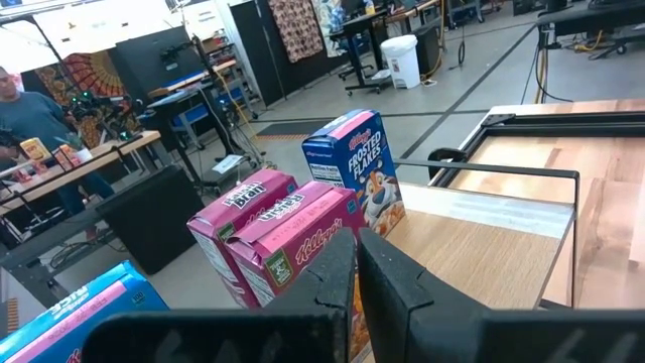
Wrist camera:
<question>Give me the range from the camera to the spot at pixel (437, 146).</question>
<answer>265.6 centimetres</answer>
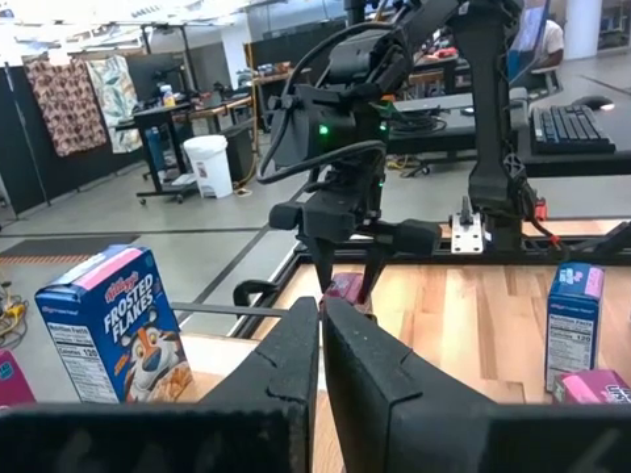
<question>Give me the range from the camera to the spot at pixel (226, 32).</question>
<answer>547.4 centimetres</answer>
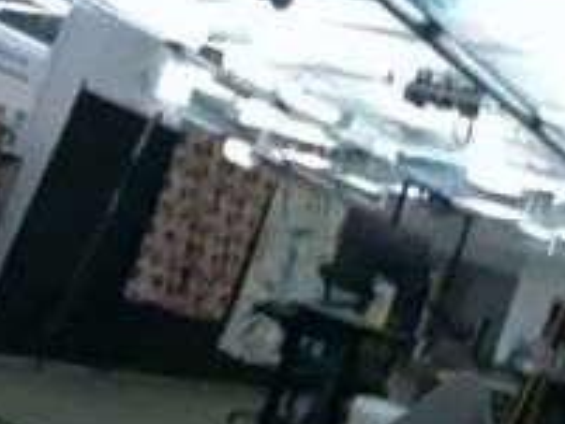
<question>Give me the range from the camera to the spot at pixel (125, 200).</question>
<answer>569.6 centimetres</answer>
